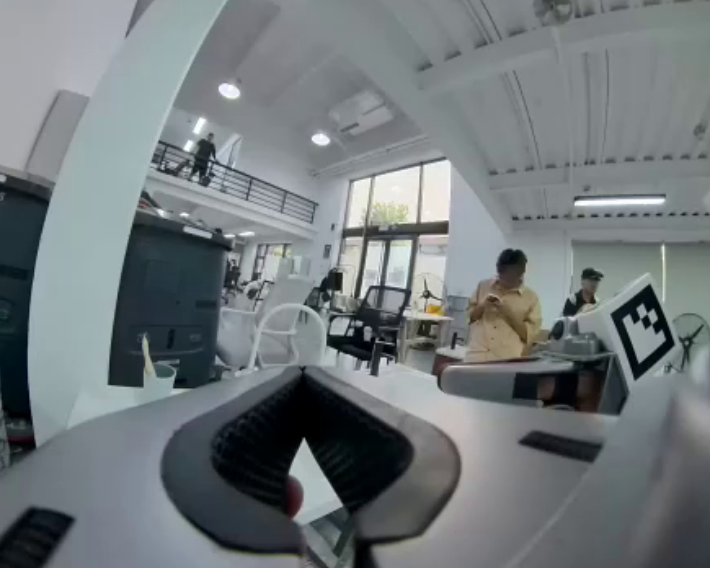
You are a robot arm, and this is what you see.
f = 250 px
The range from the camera to point (206, 247) is 89 cm.
The depth of point (434, 361) is 222 cm.
The scene depth at point (288, 129) is 560 cm.
In this image, the depth of point (301, 92) is roughly 429 cm.
The camera sees point (355, 335) at a depth of 225 cm.
Point (257, 25) lies at roughly 262 cm from the camera.
